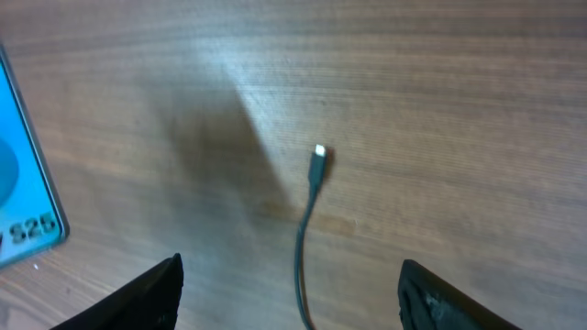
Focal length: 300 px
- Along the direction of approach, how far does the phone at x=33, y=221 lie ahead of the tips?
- Around 49mm to go.
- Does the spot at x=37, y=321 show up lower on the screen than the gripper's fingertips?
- Yes.
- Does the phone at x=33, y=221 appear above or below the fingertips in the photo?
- The phone at x=33, y=221 appears above the fingertips in the photo.
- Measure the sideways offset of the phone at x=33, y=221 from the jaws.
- From here, 129mm left.
